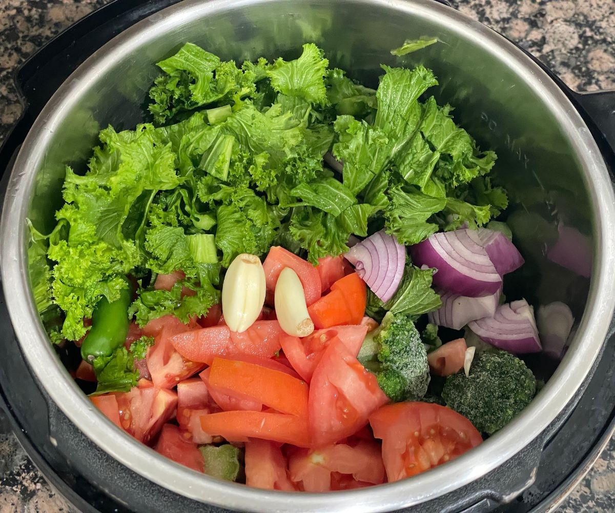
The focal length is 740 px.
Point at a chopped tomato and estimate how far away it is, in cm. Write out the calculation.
Location: (421, 436)
Edges: (375, 436), (479, 433)
Size in the image = sqrt((479 - 375)^2 + (436 - 433)^2) = 104 px
Real size: about 4.2 cm
Distance = focal length * real size / size in the image = 740 * 4.2 / 104 = 29.9 cm
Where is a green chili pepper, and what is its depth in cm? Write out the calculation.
Location: (107, 326)
Edges: (88, 361), (129, 285)
Size in the image = sqrt((129 - 88)^2 + (361 - 285)^2) = 86 px
Real size: about 3.7 cm
Distance = focal length * real size / size in the image = 740 * 3.7 / 86 = 31.8 cm
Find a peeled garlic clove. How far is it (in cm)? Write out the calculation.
Location: (243, 292)
Edges: (237, 332), (248, 254)
Size in the image = sqrt((248 - 237)^2 + (332 - 254)^2) = 79 px
Real size: about 3.4 cm
Distance = focal length * real size / size in the image = 740 * 3.4 / 79 = 31.8 cm
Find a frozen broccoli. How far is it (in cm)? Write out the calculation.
Location: (491, 390)
Edges: (448, 406), (532, 374)
Size in the image = sqrt((532 - 448)^2 + (406 - 374)^2) = 90 px
Real size: about 3.8 cm
Distance = focal length * real size / size in the image = 740 * 3.8 / 90 = 31.2 cm
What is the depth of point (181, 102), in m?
0.34
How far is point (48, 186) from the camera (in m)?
0.31
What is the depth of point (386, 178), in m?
0.34
